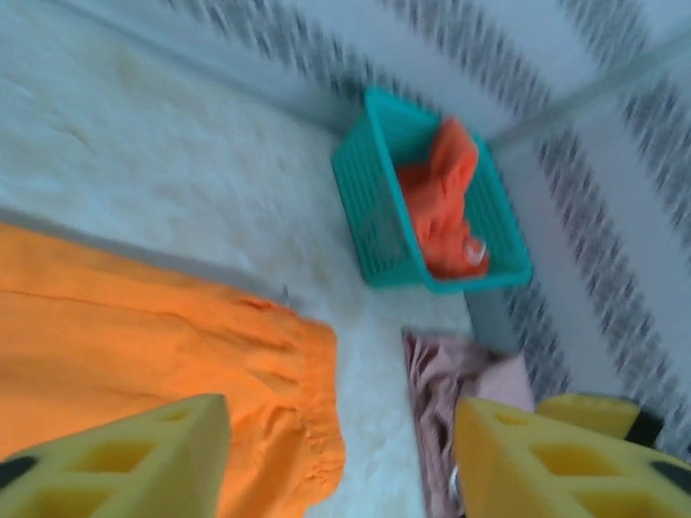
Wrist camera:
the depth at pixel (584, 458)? 70 millimetres
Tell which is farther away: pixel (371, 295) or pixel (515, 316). pixel (515, 316)
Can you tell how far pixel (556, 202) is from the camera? 706 millimetres
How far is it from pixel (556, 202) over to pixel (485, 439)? 727 millimetres
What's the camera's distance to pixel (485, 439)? 77 millimetres
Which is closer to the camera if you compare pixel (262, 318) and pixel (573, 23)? pixel (262, 318)
